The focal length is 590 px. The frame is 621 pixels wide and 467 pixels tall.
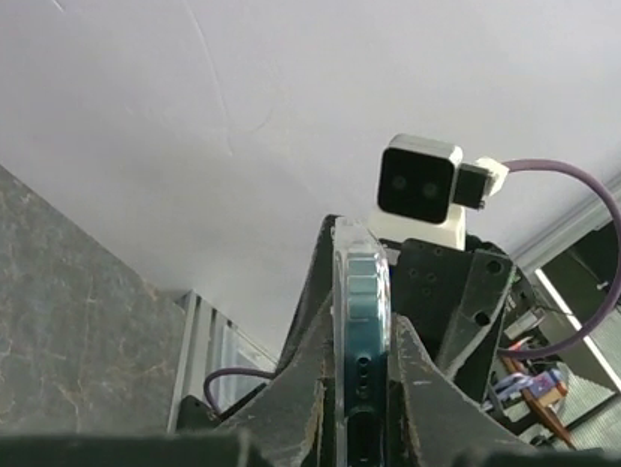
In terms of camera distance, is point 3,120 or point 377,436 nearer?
point 377,436

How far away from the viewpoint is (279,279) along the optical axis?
0.851 meters

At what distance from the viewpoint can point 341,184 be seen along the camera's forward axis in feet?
2.602

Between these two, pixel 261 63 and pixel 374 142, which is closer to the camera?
pixel 261 63

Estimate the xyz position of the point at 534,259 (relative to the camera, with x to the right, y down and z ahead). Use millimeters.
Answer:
(338, 39, 852)

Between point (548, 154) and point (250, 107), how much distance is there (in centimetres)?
41.4

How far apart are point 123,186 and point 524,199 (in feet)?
1.796

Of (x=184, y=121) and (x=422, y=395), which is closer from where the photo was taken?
(x=422, y=395)

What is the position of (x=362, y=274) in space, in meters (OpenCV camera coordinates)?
(0.011, 0.008, 0.116)

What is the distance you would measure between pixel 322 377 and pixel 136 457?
0.070 metres

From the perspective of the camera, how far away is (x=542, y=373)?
3.278 meters

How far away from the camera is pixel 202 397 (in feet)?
2.274

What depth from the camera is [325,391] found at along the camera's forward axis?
9.7 cm

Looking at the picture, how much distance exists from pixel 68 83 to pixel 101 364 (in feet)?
1.064

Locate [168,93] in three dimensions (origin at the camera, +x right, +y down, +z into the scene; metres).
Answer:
(-0.165, -0.164, 0.717)

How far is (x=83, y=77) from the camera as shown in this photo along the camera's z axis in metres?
0.699

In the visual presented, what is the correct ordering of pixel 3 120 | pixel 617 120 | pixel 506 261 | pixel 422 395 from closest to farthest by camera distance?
pixel 422 395 < pixel 506 261 < pixel 3 120 < pixel 617 120

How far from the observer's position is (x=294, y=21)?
0.695m

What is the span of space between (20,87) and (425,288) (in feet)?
1.916

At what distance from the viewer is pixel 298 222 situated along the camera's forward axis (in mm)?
812

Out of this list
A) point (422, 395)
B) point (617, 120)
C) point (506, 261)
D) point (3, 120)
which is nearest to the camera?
point (422, 395)

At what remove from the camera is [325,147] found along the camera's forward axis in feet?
2.515

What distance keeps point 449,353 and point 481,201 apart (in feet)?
0.345
